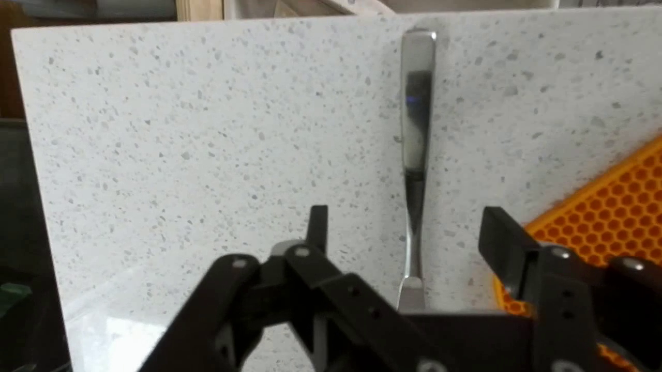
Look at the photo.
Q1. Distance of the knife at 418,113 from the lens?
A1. 17.7 cm.

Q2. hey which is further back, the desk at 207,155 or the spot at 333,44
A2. The desk at 207,155.

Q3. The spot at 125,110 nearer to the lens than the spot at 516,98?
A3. No.

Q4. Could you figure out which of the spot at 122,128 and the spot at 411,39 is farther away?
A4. The spot at 122,128.

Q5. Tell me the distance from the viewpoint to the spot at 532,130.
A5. 16.9 cm.

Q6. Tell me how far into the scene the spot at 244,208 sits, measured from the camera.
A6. 21.4 cm.

